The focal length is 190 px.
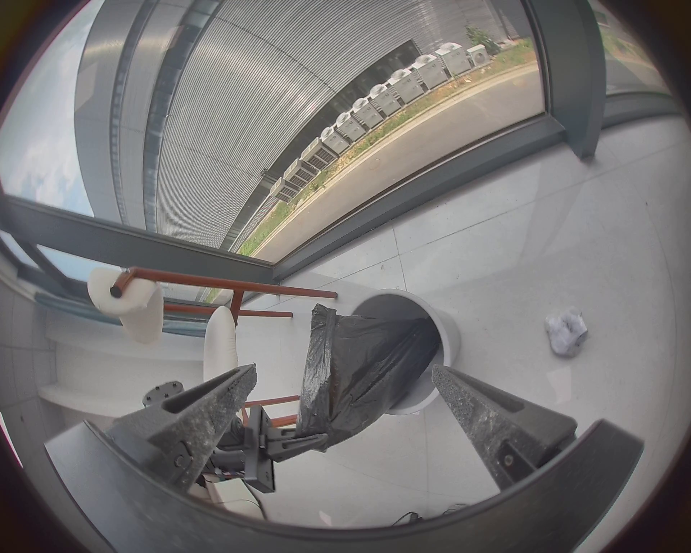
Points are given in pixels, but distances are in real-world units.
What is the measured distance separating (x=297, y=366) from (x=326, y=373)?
0.768 m

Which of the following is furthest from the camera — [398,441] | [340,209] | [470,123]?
[340,209]

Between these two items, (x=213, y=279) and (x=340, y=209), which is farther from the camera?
(x=340, y=209)

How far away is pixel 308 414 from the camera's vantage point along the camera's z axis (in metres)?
0.189

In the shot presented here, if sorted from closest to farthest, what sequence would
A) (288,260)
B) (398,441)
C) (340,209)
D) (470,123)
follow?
(470,123), (398,441), (340,209), (288,260)

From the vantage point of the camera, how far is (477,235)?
1.426 ft

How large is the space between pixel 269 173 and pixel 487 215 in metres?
0.643

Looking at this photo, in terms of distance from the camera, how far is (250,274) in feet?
3.245

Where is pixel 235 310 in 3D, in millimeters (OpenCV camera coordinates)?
(-316, 97, 492)

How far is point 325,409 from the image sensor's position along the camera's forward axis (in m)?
0.192

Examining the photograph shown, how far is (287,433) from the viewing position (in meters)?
0.184

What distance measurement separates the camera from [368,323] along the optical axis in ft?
0.911

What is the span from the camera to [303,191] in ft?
1.958

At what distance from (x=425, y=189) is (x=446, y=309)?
0.357 m

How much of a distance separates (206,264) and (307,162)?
73.4 centimetres

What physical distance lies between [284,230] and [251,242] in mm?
223

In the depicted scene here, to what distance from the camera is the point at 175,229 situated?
640mm

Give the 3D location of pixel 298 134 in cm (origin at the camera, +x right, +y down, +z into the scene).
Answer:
(-11.6, -36.4, 40.2)

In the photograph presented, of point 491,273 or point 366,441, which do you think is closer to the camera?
point 491,273

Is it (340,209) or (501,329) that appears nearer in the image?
(501,329)

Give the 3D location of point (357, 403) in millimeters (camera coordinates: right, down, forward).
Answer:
(18, 164, 214)

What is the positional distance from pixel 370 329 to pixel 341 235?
522mm

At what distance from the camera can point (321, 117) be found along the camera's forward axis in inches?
14.38
